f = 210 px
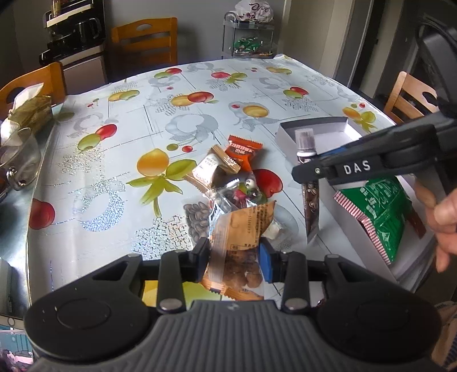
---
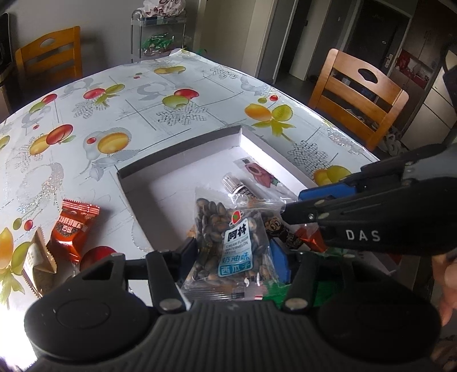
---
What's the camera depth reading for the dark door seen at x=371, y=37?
236.4 cm
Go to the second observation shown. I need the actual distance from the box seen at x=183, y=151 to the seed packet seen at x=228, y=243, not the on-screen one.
16.2 cm
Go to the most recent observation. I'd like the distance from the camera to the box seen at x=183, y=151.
27.2 cm
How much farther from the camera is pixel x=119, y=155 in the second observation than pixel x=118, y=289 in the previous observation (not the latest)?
22.2 cm
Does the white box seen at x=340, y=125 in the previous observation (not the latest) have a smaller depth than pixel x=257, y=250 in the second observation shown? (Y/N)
N
